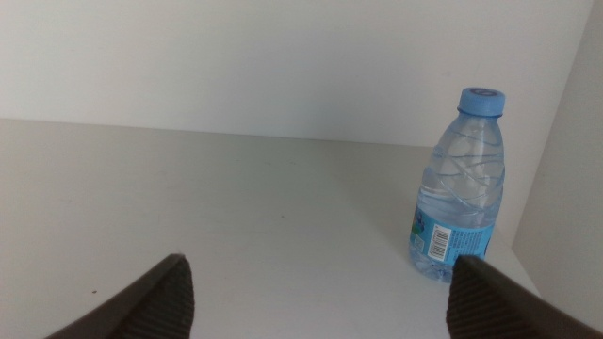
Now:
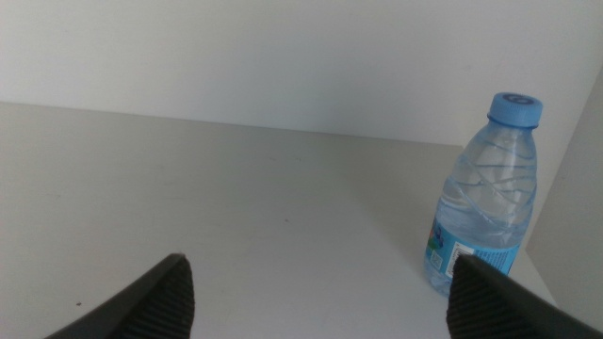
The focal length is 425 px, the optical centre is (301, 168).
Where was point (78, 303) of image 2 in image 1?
[94, 291]
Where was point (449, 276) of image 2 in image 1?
[433, 259]
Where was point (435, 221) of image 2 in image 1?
[417, 208]
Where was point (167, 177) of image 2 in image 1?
[168, 181]
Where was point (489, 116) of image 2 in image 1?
[459, 108]
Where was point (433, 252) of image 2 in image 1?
[416, 237]
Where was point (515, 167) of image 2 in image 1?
[484, 153]
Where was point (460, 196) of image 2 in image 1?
[436, 182]
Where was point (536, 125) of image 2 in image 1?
[501, 114]
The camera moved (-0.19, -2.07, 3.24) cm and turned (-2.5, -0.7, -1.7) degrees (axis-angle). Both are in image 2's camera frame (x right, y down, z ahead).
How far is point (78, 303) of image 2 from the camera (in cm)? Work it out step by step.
Match in image 1: (94, 291)
Lens distortion: small
Without the rotation = (94, 291) rotated by (2.5, 0.7, 1.7) degrees = (99, 265)
Parallax in y = 265 - 303 = -38 px
Pixels from centre = 265 - 168 = 97 px
Depth = (focal length * move down - pixels from centre * move ahead) / parallax = (425 * (-2.07) - 97 * 3.24) / (-38) = (-879.75 - 314.28) / (-38) = -1194.03 / (-38) = 31.4 cm
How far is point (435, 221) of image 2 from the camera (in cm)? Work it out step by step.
Match in image 1: (417, 208)
Lens distortion: small
Without the rotation = (417, 208) rotated by (2.5, 0.7, 1.7) degrees = (421, 193)
Parallax in y = 193 - 221 = -28 px
Pixels from centre = 193 - 168 = 25 px
Depth = (focal length * move down - pixels from centre * move ahead) / parallax = (425 * (-2.07) - 25 * 3.24) / (-28) = (-879.75 - 81) / (-28) = -960.75 / (-28) = 34.3 cm
